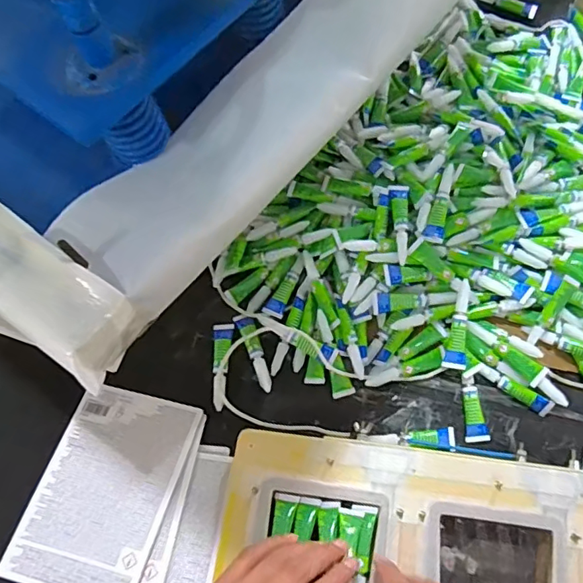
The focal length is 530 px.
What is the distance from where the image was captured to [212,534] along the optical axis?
44.0cm

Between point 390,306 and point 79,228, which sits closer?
point 79,228

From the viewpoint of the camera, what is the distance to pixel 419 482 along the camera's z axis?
0.420 meters

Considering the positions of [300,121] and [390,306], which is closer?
[300,121]

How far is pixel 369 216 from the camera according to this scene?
0.521 meters

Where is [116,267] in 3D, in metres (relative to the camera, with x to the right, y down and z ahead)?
(-0.119, -0.016, 0.370)

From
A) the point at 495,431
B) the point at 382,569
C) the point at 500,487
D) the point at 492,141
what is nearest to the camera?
the point at 382,569

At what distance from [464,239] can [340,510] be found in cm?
27.3

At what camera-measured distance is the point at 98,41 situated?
1.137 ft

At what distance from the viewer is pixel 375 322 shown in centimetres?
49.6

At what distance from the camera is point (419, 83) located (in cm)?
58.4

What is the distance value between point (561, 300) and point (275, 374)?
26.9 cm

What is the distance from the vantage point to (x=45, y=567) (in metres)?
0.425

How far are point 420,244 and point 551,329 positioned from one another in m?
0.144

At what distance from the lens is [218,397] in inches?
19.21

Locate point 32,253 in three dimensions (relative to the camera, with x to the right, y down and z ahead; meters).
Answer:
(-0.176, -0.026, 0.370)

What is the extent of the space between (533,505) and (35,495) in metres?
0.414

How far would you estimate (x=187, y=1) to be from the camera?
1.238ft

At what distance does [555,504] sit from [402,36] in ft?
1.318

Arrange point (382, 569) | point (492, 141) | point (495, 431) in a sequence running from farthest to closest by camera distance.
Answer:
1. point (492, 141)
2. point (495, 431)
3. point (382, 569)

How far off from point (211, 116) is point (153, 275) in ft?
0.430

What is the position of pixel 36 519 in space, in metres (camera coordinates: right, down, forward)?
(-0.212, 0.191, 0.448)
